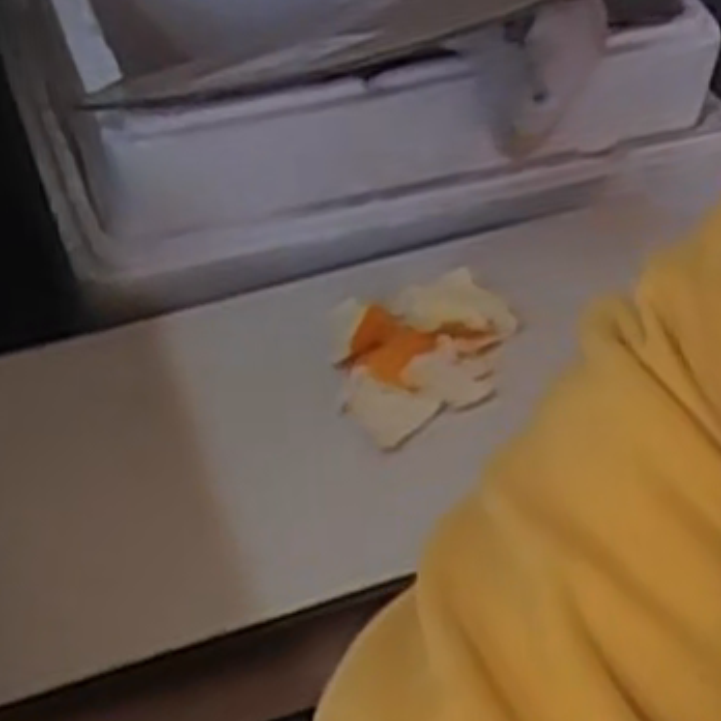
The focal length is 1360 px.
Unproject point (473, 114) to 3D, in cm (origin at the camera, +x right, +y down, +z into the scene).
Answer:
(7.3, -15.8, 86.6)

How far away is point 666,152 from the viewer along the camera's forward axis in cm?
92.9

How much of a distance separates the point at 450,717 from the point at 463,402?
48.1 centimetres

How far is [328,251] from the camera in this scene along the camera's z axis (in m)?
0.87

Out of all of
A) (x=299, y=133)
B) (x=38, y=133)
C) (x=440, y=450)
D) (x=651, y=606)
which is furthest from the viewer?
(x=38, y=133)

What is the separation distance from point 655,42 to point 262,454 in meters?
0.38

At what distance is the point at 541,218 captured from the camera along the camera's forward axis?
89.2 centimetres

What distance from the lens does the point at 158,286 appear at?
0.84 m

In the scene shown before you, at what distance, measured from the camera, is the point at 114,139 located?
79.6 centimetres

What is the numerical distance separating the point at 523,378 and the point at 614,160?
21.6 centimetres

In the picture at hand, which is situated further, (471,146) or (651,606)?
(471,146)

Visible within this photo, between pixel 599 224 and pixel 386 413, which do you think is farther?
pixel 599 224

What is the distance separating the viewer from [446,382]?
30.37 inches

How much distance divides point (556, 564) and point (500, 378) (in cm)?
46.7

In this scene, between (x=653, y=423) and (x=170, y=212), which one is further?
(x=170, y=212)

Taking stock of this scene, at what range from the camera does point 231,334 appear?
834mm

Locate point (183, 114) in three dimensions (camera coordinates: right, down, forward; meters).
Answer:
(-0.103, -0.143, 0.789)

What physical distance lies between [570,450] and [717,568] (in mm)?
44

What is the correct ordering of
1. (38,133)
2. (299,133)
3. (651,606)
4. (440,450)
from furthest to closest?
(38,133) → (299,133) → (440,450) → (651,606)

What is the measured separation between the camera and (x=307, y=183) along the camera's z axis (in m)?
0.86

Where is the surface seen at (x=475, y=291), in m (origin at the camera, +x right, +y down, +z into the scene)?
(0.068, -0.041, 0.797)

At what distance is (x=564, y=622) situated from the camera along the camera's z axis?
0.31 metres
